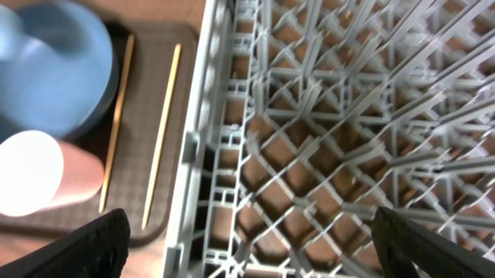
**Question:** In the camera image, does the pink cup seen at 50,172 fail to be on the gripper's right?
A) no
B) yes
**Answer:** B)

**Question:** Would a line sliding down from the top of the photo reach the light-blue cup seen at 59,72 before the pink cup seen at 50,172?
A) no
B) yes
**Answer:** B)

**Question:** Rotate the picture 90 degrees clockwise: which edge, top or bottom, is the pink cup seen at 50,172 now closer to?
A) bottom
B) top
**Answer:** B)

